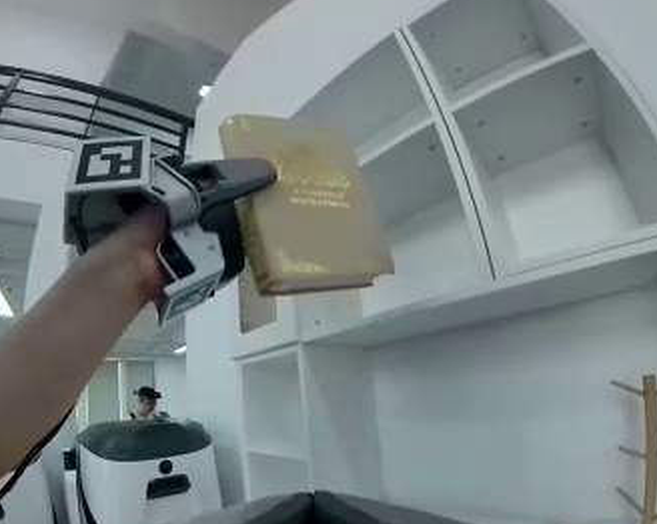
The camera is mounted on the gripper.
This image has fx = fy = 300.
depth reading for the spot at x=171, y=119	2592 millimeters
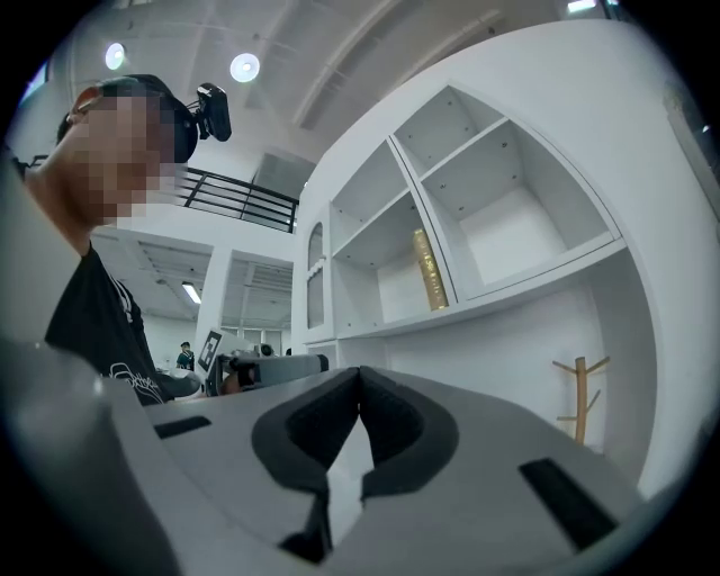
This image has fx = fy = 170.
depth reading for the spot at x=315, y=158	3074 millimeters
